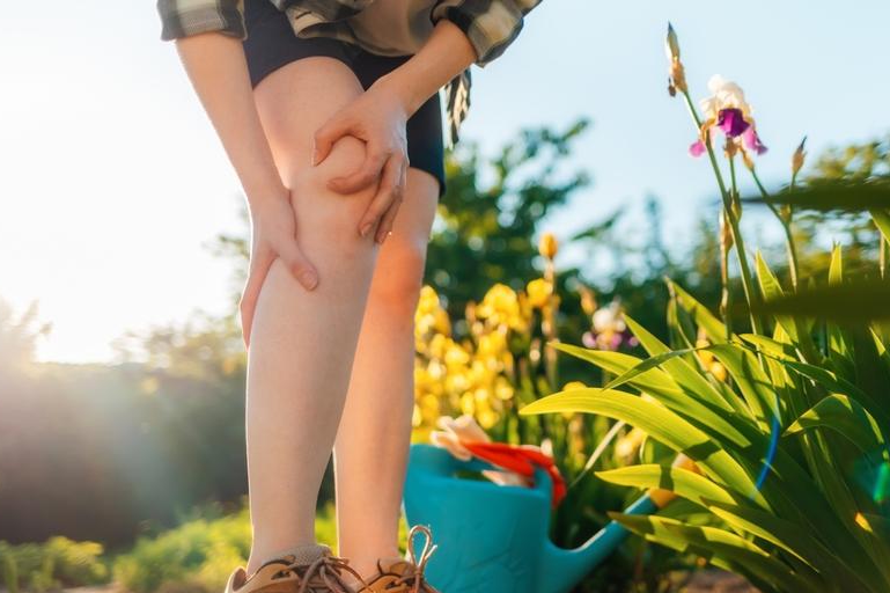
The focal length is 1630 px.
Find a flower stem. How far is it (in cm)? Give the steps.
Position in the image: (728, 213)
Edges: (689, 93), (758, 331)
Size in the image = sqrt((758 - 689)**2 + (331 - 93)**2) = 248 px
Real size ~ 29.3 cm
Depth = focal length * real size / size in the image = 1630 * 29.3 / 248 = 192.6 cm
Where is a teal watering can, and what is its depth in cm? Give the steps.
Position in the image: (497, 539)
Edges: (406, 485), (575, 583)
Size in the image = sqrt((575 - 406)**2 + (583 - 485)**2) = 195 px
Real size ~ 28.1 cm
Depth = focal length * real size / size in the image = 1630 * 28.1 / 195 = 234.9 cm
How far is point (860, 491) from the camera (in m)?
1.82
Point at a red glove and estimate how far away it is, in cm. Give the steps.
Position in the image: (521, 463)
Edges: (463, 441), (565, 484)
Size in the image = sqrt((565 - 463)**2 + (484 - 441)**2) = 111 px
Real size ~ 16.1 cm
Depth = focal length * real size / size in the image = 1630 * 16.1 / 111 = 236.4 cm
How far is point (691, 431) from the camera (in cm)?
194.9
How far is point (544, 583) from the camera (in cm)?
238.4
